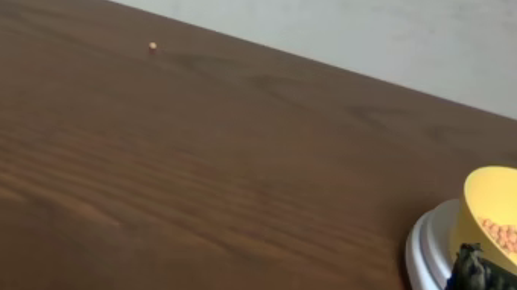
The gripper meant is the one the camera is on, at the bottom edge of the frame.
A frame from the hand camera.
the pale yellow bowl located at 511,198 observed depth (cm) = 34.4
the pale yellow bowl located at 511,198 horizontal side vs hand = right
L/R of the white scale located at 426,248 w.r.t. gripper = right
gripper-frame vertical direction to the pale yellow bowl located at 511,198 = down
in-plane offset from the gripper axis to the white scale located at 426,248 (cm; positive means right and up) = [13.9, -15.6]
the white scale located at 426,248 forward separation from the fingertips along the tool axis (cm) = 18.5
